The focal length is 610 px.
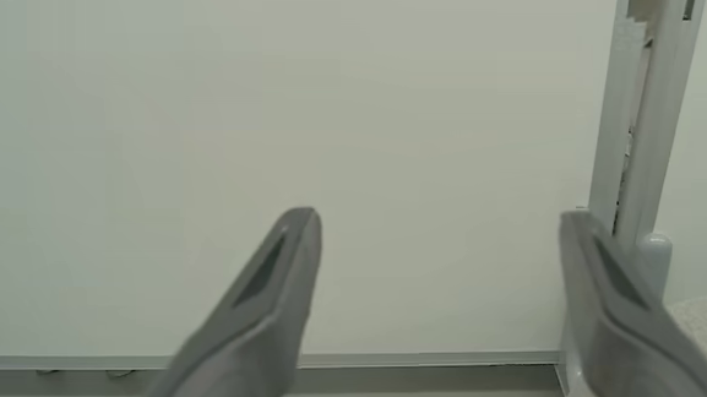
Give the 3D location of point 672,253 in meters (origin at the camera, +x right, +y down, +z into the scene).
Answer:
(0.364, 0.062, 0.647)

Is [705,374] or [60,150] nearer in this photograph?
[705,374]

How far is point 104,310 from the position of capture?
71.6 cm

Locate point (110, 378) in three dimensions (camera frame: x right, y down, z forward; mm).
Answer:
(-325, 242, 831)

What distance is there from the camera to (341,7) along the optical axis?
22.28 inches

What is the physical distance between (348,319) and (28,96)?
0.401 meters

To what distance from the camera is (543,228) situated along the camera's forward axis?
64.3 centimetres

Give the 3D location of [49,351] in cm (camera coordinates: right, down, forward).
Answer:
(-36.0, 18.3, 74.3)

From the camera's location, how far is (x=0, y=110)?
624mm

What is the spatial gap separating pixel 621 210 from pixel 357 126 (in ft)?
0.995

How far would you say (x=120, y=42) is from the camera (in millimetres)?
590

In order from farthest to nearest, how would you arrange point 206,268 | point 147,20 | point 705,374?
point 206,268 → point 147,20 → point 705,374

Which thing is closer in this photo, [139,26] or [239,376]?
[239,376]

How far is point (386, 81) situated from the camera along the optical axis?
1.938 ft

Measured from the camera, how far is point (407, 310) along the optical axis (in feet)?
2.282

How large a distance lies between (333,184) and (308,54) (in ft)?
0.441

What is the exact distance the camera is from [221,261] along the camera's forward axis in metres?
0.680

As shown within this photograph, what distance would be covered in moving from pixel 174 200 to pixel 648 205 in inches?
20.03

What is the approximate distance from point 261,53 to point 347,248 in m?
0.223

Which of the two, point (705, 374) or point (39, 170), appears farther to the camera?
point (39, 170)

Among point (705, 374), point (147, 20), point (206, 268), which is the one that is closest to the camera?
point (705, 374)

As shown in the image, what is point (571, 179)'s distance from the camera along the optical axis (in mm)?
619

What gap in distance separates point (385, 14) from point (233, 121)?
183mm
